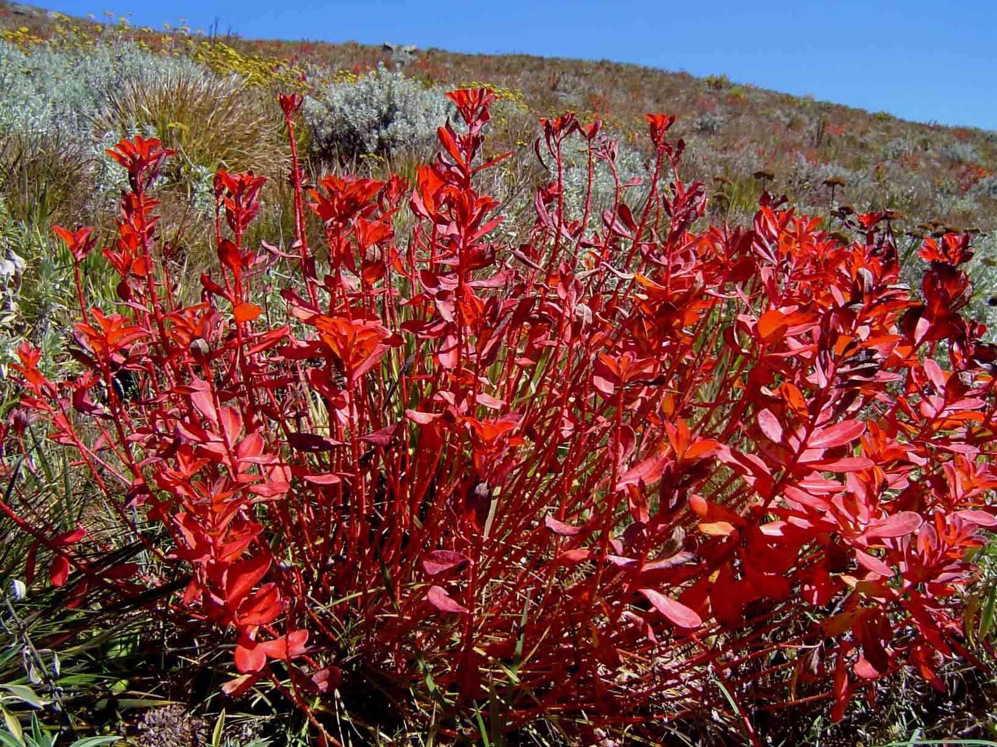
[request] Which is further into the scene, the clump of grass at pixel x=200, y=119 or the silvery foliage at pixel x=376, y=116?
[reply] The silvery foliage.
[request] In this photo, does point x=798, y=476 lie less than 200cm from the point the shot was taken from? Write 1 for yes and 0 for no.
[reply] 1
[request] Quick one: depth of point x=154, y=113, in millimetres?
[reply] 2874mm.
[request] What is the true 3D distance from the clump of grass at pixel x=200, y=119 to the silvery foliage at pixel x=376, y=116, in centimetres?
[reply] 95.3cm.
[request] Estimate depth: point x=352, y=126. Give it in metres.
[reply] 3.715m.
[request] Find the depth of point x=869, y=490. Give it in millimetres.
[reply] 1078mm.
